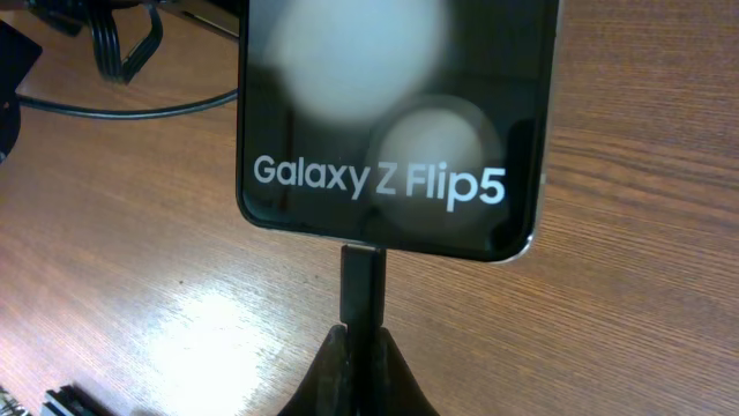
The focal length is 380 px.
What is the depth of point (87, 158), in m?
0.454
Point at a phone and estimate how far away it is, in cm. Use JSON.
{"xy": [394, 87], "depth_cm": 7.6}
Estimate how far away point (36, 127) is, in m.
0.511
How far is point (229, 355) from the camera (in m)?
0.329
